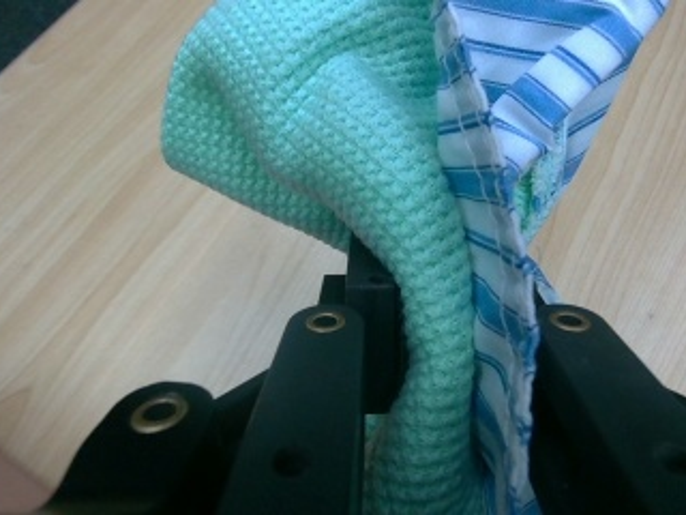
- wooden table (x, y): [71, 267]
- the mint green knitted cloth at [331, 129] camera depth: 0.087 metres
- the blue-and-white striped cloth at [532, 97] range from camera: 0.080 metres
- the spot at pixel [352, 153] camera distance: 0.084 metres
